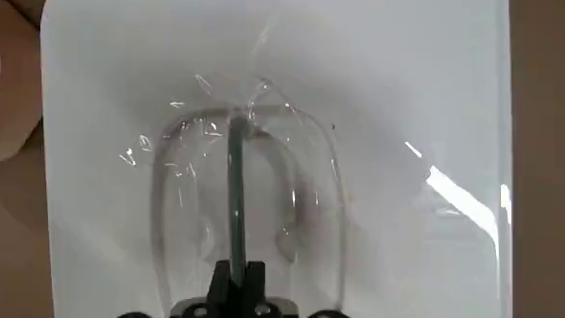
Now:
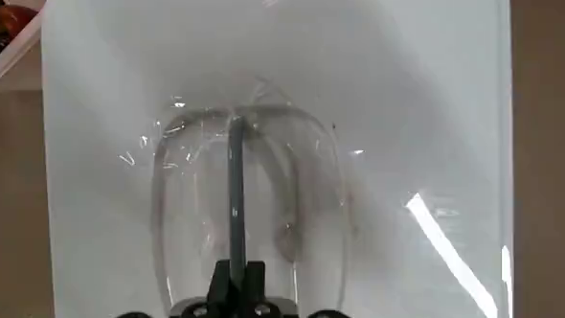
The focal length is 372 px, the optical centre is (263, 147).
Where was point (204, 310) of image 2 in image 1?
on the gripper
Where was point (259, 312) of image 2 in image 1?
on the gripper
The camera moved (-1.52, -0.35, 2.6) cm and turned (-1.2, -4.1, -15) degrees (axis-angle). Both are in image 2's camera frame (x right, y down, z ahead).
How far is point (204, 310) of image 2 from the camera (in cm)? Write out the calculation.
Same point in image 1: it moves with the camera, so can't triangulate
Depth by eye ≈ 11.0 cm
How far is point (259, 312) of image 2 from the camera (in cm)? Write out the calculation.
Same point in image 1: it moves with the camera, so can't triangulate
Depth by eye ≈ 10.7 cm
